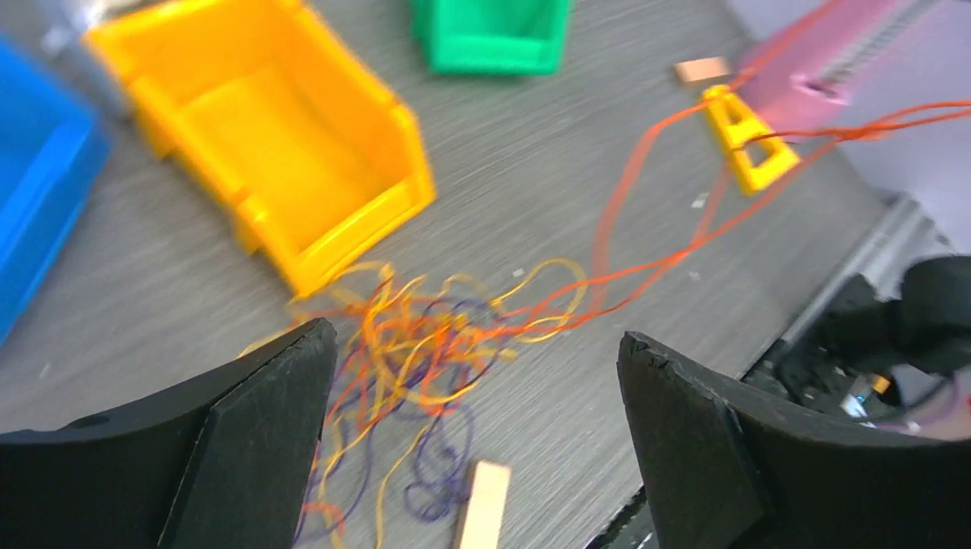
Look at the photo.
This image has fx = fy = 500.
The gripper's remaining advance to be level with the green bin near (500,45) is 34 centimetres.
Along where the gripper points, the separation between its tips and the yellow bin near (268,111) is 25 centimetres.
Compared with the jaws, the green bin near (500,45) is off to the right.
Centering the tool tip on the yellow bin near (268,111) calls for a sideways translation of 16 centimetres to the left.
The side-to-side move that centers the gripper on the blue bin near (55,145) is 23 centimetres to the left.
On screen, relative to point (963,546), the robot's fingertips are higher.
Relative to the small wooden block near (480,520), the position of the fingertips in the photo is higher.
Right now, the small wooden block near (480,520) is 22 centimetres from the gripper tips.
